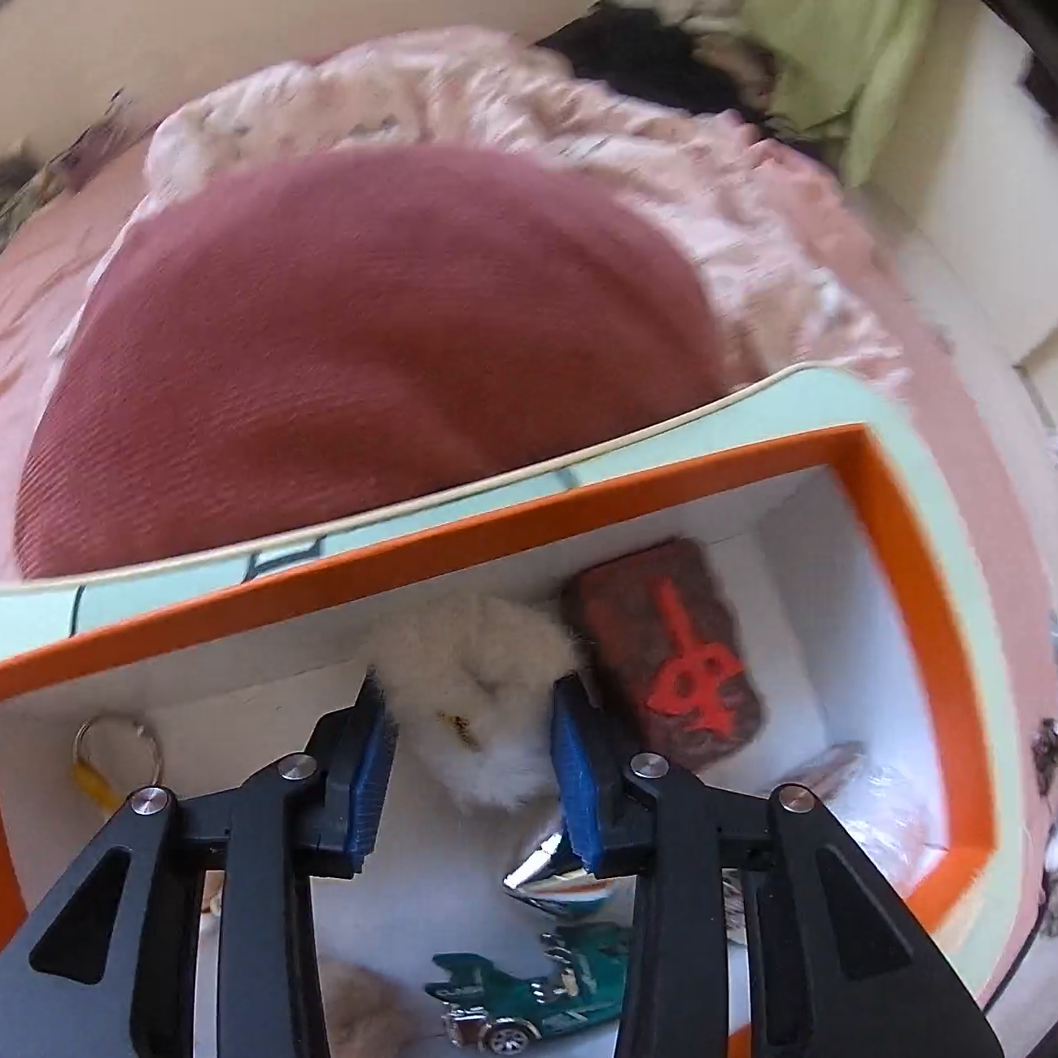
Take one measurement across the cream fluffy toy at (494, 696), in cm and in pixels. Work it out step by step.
Actual size ≈ 4.1 cm
Endpoints: (400, 733), (578, 664)
Apparent size = √((578 - 400)² + (733 - 664)²) = 191 px
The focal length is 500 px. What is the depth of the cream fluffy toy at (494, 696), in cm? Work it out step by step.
Distance from the camera = focal length × actual size / apparent size = 500 × 4.1 / 191 = 10.7 cm
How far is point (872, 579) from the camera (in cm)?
9.9
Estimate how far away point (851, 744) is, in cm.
10.9
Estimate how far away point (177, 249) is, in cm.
14.4
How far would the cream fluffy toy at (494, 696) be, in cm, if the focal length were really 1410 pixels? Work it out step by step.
Distance from the camera = focal length × actual size / apparent size = 1410 × 4.1 / 191 = 30.3 cm
